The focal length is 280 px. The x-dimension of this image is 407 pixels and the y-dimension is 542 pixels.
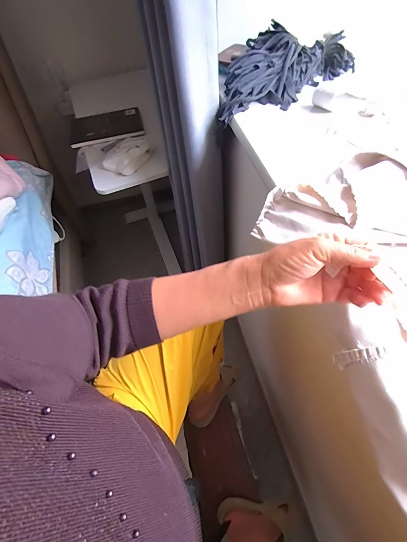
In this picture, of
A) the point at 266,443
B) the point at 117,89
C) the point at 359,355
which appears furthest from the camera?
the point at 117,89

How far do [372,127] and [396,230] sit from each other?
0.29 m

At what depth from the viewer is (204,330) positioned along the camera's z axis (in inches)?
22.59

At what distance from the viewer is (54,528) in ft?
0.61

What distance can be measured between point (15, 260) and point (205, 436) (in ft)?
2.60

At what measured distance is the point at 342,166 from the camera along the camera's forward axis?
1.517 feet

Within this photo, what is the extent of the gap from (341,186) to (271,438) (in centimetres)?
98.6

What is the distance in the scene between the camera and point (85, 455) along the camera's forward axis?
231 mm

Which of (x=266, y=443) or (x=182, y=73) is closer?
(x=182, y=73)

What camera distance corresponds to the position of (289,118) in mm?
597

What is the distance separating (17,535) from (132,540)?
120 mm

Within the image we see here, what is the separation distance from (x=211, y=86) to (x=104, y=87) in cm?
86.8

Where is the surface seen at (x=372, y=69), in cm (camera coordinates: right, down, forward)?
(41.3, -49.1, 67.1)

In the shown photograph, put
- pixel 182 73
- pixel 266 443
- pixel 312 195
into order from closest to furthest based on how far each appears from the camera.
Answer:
pixel 312 195
pixel 182 73
pixel 266 443

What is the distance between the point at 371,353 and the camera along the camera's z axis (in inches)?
12.34

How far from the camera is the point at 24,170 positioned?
1050 millimetres

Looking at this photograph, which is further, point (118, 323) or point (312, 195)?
point (312, 195)

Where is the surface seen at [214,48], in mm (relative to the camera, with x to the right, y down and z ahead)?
(22, -434, 535)

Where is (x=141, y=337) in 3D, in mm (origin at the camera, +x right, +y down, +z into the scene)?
(-74, 81, 332)

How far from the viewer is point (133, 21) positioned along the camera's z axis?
100.2 centimetres

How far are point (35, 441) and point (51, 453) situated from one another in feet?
0.06

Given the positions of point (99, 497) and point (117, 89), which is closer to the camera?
point (99, 497)

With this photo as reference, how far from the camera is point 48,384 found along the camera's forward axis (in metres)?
0.22
